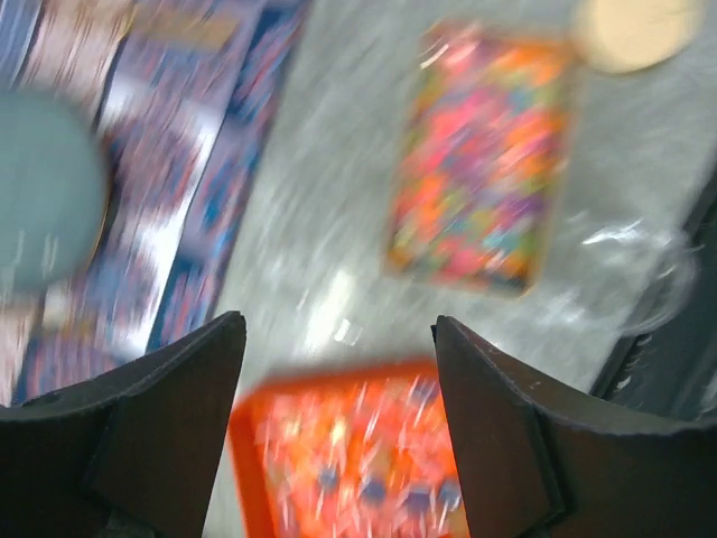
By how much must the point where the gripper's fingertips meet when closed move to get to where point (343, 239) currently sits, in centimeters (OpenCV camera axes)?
(-0.6, -4.6, 23.9)

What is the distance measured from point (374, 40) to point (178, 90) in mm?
184

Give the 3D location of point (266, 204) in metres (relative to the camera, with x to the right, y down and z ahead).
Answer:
(-0.082, -0.061, 0.397)

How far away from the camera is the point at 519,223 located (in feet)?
1.18

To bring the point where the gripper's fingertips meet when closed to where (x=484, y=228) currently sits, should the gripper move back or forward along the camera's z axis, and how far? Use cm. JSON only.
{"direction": "forward", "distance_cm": 21.1}

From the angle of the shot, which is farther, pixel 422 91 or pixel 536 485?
pixel 422 91

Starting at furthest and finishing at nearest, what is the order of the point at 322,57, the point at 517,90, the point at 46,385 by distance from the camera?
the point at 46,385 > the point at 322,57 > the point at 517,90

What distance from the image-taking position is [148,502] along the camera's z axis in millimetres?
82

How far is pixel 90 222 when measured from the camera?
400 millimetres

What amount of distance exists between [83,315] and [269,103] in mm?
273

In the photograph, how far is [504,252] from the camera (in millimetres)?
362

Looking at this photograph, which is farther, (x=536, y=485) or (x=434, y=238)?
(x=434, y=238)

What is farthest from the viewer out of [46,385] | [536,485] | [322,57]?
[46,385]

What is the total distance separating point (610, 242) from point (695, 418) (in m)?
0.16

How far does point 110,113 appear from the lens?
0.41m

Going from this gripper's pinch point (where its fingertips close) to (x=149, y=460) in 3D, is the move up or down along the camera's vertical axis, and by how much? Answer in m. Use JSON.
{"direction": "down", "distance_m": 0.018}

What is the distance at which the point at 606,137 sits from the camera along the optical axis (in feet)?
1.17

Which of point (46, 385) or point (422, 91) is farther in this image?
point (46, 385)

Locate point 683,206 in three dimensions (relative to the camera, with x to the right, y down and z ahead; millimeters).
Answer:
(265, -53, 351)

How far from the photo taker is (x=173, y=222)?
40.8cm

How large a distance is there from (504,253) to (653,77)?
184 mm

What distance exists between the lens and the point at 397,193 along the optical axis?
378mm

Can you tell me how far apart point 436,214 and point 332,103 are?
0.442 feet

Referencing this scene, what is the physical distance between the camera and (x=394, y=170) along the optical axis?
1.245ft

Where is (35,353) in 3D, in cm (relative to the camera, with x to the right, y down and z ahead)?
(-32.3, 8.2, 43.5)

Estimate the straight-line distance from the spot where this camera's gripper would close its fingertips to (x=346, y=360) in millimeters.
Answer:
252

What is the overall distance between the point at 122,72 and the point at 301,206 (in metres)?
0.21
